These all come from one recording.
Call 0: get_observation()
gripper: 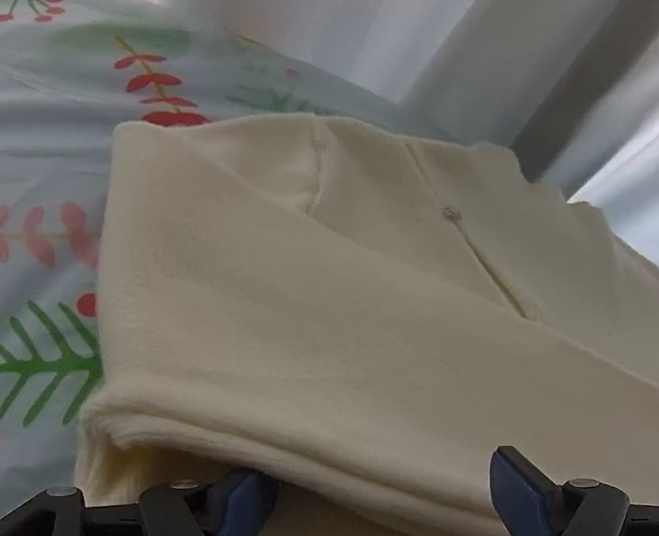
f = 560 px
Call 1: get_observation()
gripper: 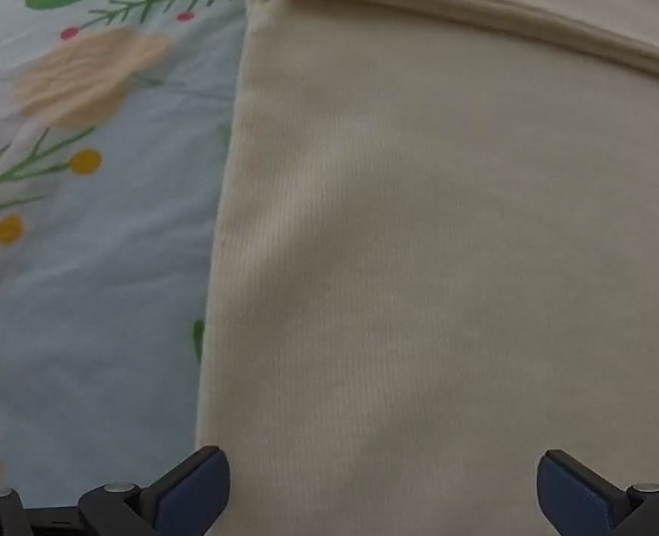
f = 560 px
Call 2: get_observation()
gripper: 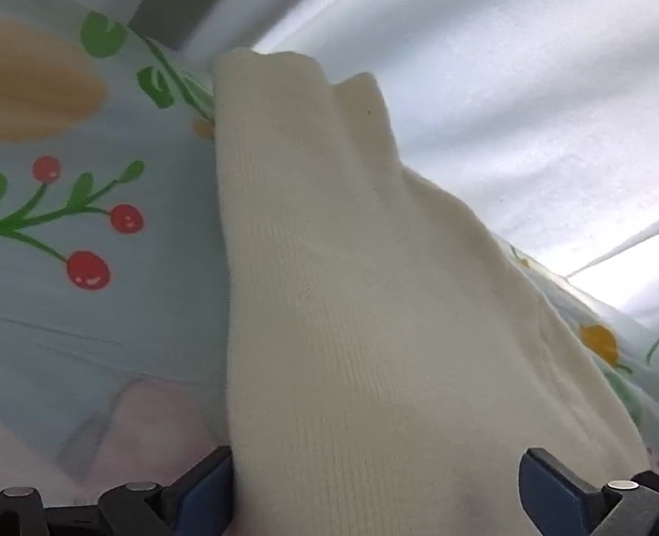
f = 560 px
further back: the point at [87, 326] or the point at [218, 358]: point at [218, 358]
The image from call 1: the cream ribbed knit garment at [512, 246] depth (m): 0.210
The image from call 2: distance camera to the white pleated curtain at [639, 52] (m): 0.269
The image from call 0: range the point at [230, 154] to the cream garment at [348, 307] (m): 0.091
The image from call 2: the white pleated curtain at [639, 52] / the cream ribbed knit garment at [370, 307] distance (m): 0.238
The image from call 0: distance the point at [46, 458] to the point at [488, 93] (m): 0.323
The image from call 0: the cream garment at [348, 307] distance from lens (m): 0.198
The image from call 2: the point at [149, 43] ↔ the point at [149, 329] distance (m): 0.142
